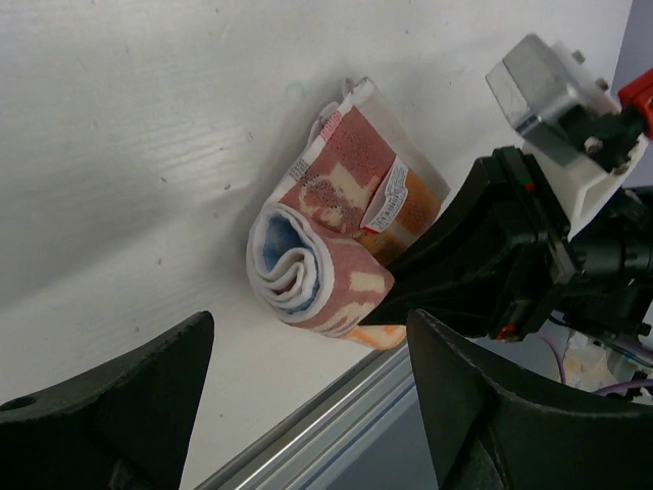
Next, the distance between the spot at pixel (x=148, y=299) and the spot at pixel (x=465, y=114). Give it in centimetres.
I'd say 28.1 cm.
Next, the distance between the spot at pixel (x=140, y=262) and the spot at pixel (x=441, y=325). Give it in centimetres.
I'd say 14.1 cm.
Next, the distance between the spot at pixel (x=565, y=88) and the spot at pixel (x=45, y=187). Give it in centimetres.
I'd say 19.4 cm.
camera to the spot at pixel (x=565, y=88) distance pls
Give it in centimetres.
It's about 13.3 cm away.
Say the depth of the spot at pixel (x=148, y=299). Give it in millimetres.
About 196 mm.
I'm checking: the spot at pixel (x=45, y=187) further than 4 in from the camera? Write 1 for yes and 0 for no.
1
